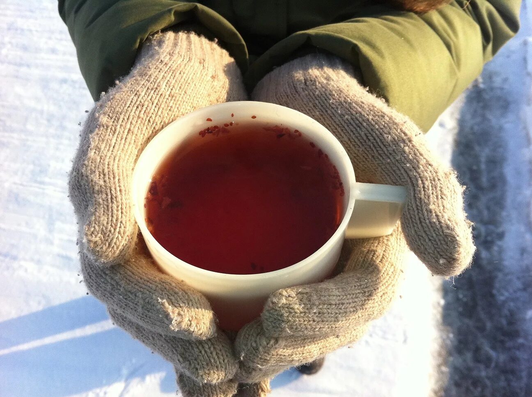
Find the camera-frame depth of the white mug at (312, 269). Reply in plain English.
The scene depth at the white mug at (312, 269) is 257 mm.
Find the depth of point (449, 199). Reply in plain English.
The scene depth at point (449, 199) is 272 mm.
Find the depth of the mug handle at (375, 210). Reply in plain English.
The scene depth at the mug handle at (375, 210) is 265 mm.
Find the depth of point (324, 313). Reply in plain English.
The scene depth at point (324, 313) is 267 mm.
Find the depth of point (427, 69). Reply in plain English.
The scene depth at point (427, 69) is 368 mm.
